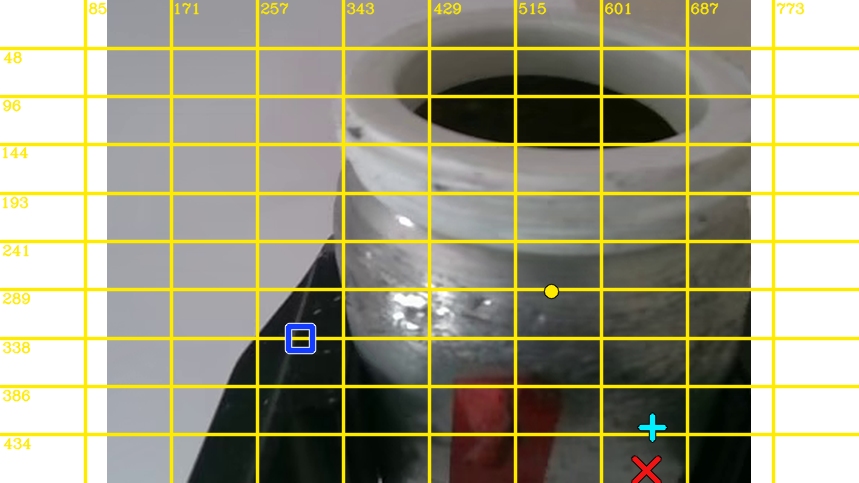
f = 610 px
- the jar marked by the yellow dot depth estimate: 5.3 centimetres
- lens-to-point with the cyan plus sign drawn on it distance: 6.1 centimetres
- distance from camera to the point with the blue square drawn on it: 6.8 centimetres
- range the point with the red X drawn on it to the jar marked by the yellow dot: 2.6 centimetres
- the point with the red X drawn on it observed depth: 6.4 centimetres
